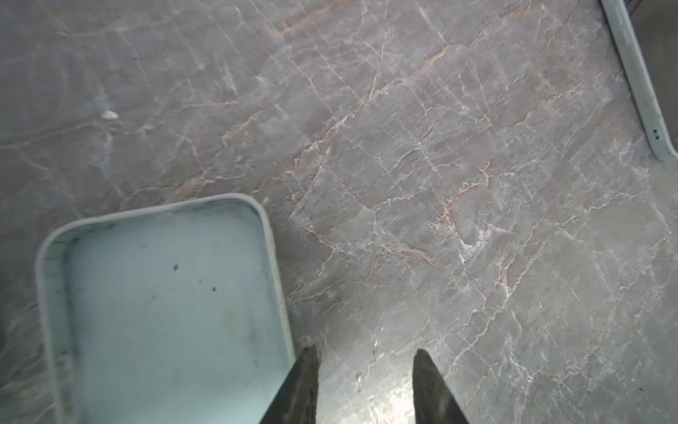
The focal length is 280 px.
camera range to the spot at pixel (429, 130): 14.5 cm
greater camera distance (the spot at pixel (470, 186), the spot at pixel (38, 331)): the spot at pixel (470, 186)
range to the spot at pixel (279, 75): 13.3 cm
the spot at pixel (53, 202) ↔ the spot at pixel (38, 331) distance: 4.3 cm
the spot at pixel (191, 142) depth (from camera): 12.5 cm
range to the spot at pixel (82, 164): 11.8 cm
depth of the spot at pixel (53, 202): 11.5 cm
